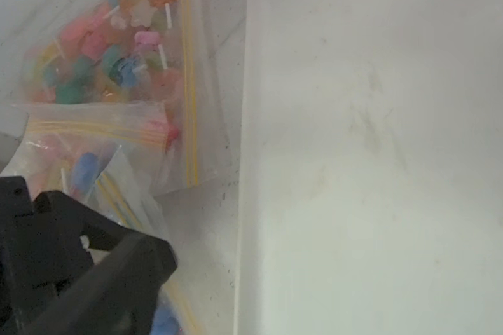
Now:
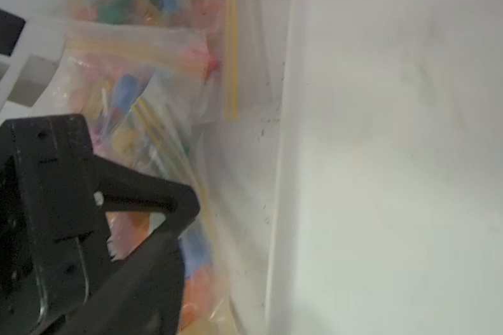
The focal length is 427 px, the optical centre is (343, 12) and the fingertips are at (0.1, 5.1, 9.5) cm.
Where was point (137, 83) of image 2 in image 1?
[97, 160]
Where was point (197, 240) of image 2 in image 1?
[166, 313]
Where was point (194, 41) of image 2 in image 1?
[153, 112]
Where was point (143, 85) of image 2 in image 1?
[104, 161]
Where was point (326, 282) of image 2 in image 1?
[292, 332]
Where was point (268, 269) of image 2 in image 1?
[236, 330]
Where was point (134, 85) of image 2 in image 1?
[94, 162]
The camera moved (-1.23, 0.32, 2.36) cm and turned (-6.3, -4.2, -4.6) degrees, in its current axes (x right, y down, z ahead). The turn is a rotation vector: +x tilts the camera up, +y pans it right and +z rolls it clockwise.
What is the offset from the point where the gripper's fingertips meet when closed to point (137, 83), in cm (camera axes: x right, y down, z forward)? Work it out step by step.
Match in image 1: (97, 160)
Lens distortion: small
With the camera's turn undone = (97, 160) rotated by (6.3, 4.2, 4.6) degrees = (135, 87)
Parallax in y = 87 - 83 = 4 px, too small to triangulate
Estimated depth ≈ 29.9 cm
Right of the camera ≈ -14.4 cm
Down from the camera ≈ 4.7 cm
Offset = (right, down, depth) - fingertips = (-14.4, 4.7, 29.9) - (0.1, 5.1, 9.5) = (-14.5, -0.4, 20.4) cm
Is that point where the fingertips would close? no
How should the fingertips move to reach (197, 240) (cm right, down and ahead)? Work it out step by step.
Match in image 1: (166, 313)
Lens distortion: small, but non-square pixels can throw off triangulation
Estimated depth ≈ 24.8 cm
Right of the camera ≈ -8.4 cm
Down from the camera ≈ 12.4 cm
Offset = (right, down, depth) - fingertips = (-8.4, 12.4, 24.8) - (0.1, 5.1, 9.5) = (-8.5, 7.3, 15.3) cm
Is that point where the fingertips would close? no
